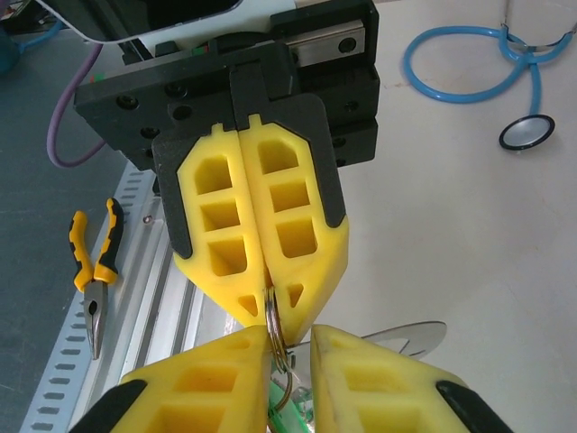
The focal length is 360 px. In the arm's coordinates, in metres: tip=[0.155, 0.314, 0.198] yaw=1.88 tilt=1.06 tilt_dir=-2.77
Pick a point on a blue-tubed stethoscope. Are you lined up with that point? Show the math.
Blue-tubed stethoscope: pixel (534, 128)
Spot straight below the gripper: (291, 343)
Gap right in the picture ≈ 0.214 m
Gap up in the picture ≈ 0.233 m
Picture right, in the arm's axes = (cos(yaw), sin(yaw)) = (cos(1.88), sin(1.88)) = (-0.304, 0.953)
Picture up, in the arm's axes = (-sin(yaw), cos(yaw)) = (-0.953, -0.304)
Move = gap right × picture right + gap up × picture up = 0.214 × (-0.304, 0.953) + 0.233 × (-0.953, -0.304) = (-0.287, 0.133) m
Goal = tip + move = (0.155, 0.314) + (-0.287, 0.133) = (-0.132, 0.447) m
Distance to move = √((-0.287)² + 0.133²) = 0.316 m
Lined up (within 0.02 m)? 0.316 ≥ 0.02, so no
